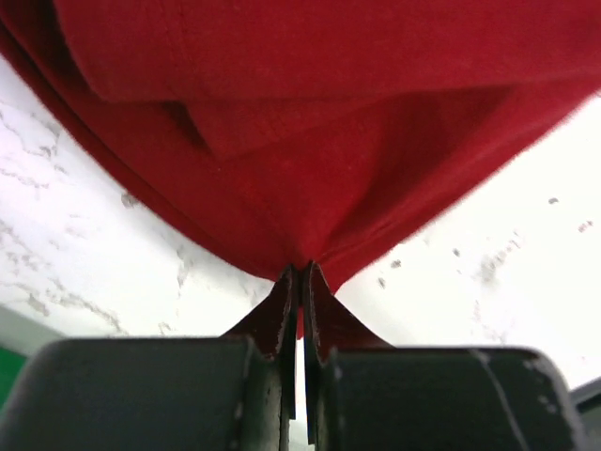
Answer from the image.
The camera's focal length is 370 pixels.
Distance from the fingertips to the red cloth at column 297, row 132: 2.2 inches.
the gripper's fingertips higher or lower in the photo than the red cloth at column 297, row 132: Lower.
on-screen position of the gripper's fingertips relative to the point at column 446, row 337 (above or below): Above.
